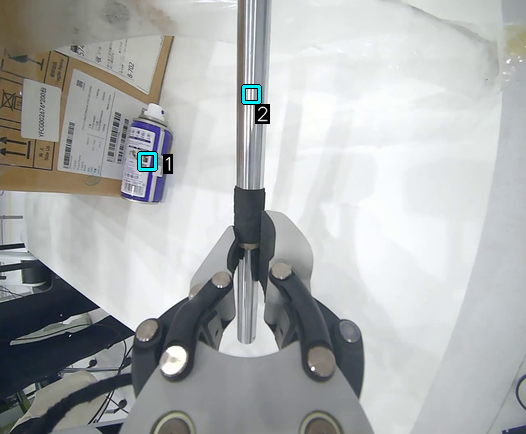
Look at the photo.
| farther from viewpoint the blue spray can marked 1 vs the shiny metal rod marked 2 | The blue spray can |
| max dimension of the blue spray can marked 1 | 12.5 cm |
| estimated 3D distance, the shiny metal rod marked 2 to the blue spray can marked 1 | 19.8 cm |
